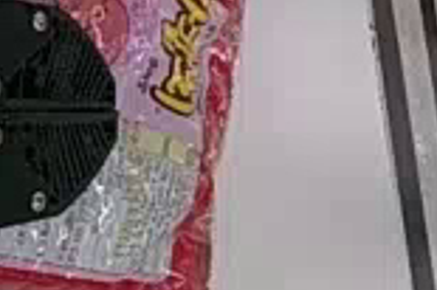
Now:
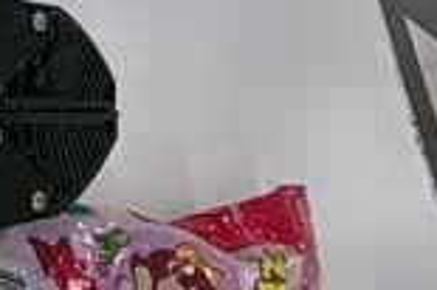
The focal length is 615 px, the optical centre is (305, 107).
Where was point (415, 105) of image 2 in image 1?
[377, 9]
